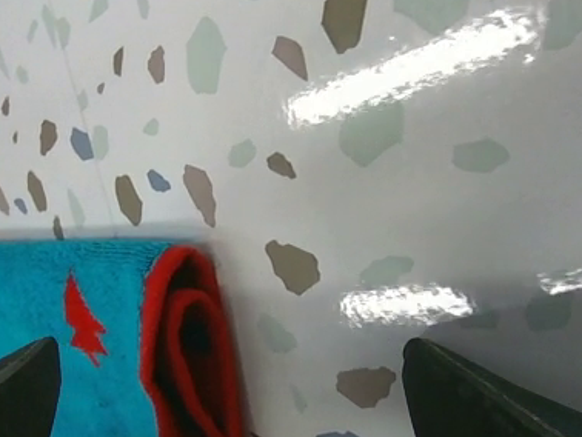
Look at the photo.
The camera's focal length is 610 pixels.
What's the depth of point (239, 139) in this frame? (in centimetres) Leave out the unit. 17.5
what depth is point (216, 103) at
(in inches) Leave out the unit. 7.0
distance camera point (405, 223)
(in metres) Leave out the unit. 0.146
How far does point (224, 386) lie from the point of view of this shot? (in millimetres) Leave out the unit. 196
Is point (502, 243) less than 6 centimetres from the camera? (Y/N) N
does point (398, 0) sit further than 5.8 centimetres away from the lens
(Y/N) Y
